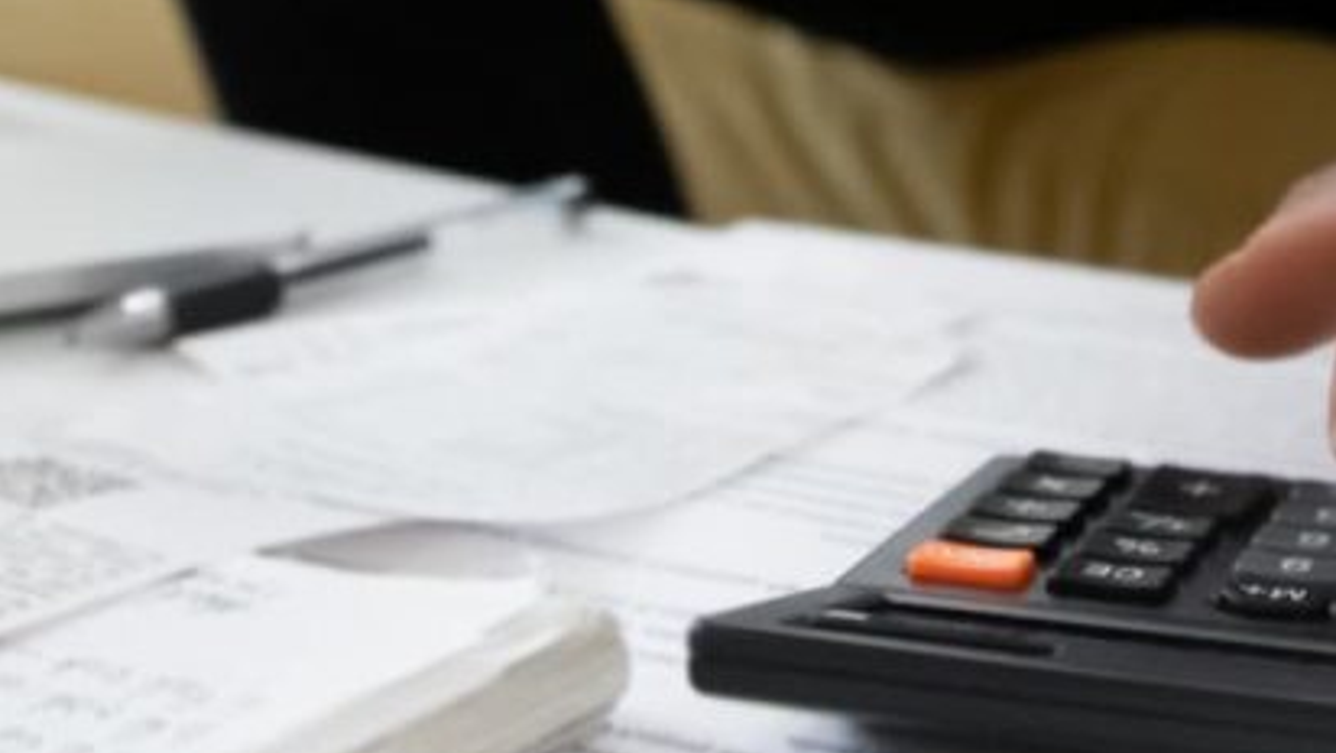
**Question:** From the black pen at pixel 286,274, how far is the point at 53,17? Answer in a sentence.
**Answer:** The distance separating the black pen at pixel 286,274 and the point at 53,17 is roughly 0.701 metres.

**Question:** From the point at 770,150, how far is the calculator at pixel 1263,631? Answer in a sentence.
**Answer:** The distance separating the point at 770,150 and the calculator at pixel 1263,631 is roughly 0.638 metres.

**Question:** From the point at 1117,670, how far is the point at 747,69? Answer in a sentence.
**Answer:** The distance separating the point at 1117,670 and the point at 747,69 is roughly 0.649 metres.

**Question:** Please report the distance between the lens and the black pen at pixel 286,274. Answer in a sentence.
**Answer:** The camera is separated from the black pen at pixel 286,274 by 0.742 metres.

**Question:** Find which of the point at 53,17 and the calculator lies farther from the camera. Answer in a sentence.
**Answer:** Out of the point at 53,17 and the calculator, the one further from the camera is the point at 53,17.

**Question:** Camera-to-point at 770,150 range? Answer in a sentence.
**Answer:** Measured from the camera, the point at 770,150 is 1.159 metres away.

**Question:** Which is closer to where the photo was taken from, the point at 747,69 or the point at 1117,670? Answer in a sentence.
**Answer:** Comparing how far the point at 747,69 and the point at 1117,670 are from the camera, the nearer is the point at 1117,670.

